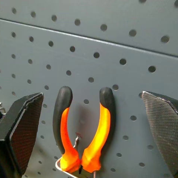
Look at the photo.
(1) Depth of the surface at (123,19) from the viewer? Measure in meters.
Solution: 0.129
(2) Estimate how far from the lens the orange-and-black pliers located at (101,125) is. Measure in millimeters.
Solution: 145
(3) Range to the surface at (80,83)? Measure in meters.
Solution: 0.161
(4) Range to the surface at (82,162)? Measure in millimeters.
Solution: 164
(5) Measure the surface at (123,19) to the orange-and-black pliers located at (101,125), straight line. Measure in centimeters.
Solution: 10.0
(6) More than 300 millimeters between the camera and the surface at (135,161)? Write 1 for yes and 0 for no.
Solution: 0
